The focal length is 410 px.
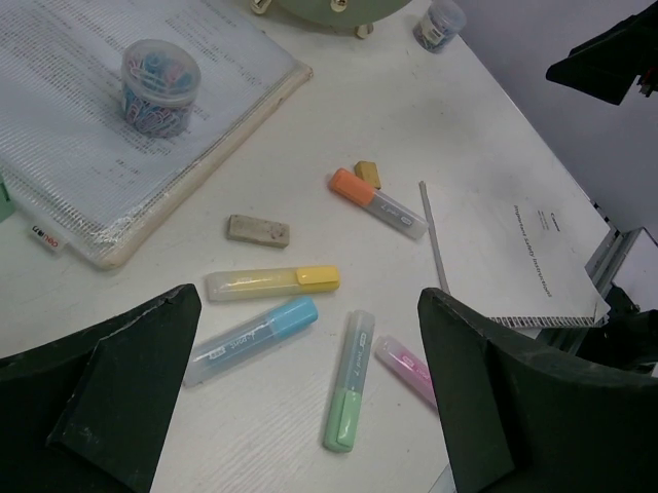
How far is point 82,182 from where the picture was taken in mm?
304

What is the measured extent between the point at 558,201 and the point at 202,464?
23.86 inches

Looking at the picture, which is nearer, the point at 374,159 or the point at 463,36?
the point at 374,159

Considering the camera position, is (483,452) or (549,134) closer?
(483,452)

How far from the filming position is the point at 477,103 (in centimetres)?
62.5

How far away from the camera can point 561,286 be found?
514mm

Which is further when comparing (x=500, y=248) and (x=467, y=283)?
(x=500, y=248)

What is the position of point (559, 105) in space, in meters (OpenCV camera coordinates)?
(0.413, -0.252, 0.691)

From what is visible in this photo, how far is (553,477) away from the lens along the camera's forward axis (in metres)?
0.07

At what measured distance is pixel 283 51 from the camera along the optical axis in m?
0.47

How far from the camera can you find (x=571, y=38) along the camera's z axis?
0.64 meters

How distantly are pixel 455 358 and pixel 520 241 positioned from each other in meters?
0.47

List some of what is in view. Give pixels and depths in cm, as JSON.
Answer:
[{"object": "grey eraser", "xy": [258, 231], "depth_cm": 35.3}, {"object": "green highlighter", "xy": [350, 381], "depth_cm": 33.3}, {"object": "yellow highlighter", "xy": [272, 282], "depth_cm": 33.8}, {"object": "blue highlighter", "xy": [249, 340], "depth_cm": 31.0}]

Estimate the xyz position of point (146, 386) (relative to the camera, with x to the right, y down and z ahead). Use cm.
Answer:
(-4.8, 3.7, 11.0)

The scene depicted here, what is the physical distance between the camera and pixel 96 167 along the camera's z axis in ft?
1.03

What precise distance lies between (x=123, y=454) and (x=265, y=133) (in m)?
0.36

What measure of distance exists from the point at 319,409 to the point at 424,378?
103mm

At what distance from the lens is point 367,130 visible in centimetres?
48.4
